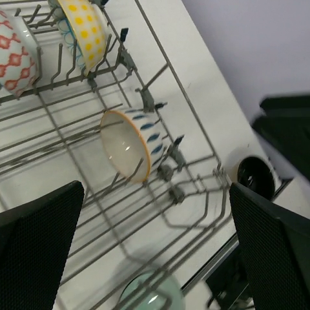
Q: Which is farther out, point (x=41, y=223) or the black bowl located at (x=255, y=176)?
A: Farther: the black bowl located at (x=255, y=176)
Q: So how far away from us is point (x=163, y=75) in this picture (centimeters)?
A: Looks like 54.9 cm.
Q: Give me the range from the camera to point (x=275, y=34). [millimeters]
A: I'd say 545 mm.
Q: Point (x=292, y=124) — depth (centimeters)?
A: 16.8 cm or so.
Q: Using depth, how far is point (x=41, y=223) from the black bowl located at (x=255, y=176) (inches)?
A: They're about 21.2 in apart.
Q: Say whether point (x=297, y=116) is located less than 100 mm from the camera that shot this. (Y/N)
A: N
